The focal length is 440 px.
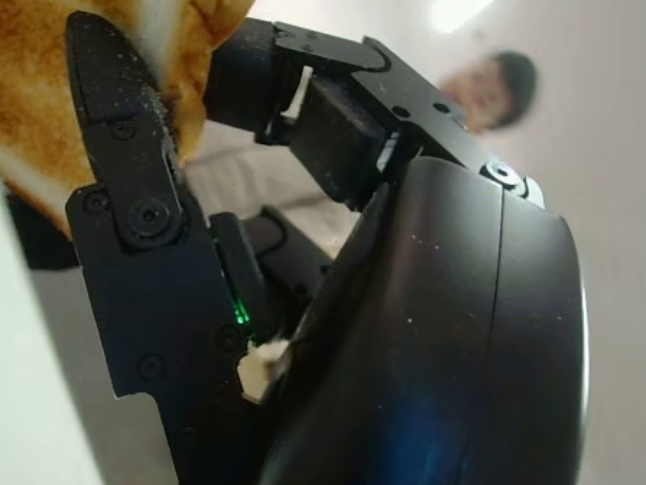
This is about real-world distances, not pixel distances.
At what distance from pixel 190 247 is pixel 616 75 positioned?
2.73 m

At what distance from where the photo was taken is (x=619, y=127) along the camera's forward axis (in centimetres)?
225.4

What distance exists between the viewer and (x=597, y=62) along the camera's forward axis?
2298 mm

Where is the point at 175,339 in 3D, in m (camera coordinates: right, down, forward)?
(-0.024, 0.016, 0.068)

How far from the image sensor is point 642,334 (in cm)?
220.5

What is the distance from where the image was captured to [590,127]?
2318 mm

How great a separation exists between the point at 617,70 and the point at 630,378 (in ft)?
4.89

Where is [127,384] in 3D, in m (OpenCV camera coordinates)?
(-0.031, 0.023, 0.065)

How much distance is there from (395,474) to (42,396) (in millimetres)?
556

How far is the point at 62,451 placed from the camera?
0.48 meters

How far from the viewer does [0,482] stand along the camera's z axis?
1.242 ft

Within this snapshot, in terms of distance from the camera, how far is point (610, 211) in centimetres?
227.6

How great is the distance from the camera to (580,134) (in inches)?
92.20

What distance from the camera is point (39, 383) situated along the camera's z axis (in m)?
0.47

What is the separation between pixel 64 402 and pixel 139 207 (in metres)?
0.56

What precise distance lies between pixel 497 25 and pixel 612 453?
7.611ft

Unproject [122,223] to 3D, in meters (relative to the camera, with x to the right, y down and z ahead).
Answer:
(-0.034, -0.003, 0.070)
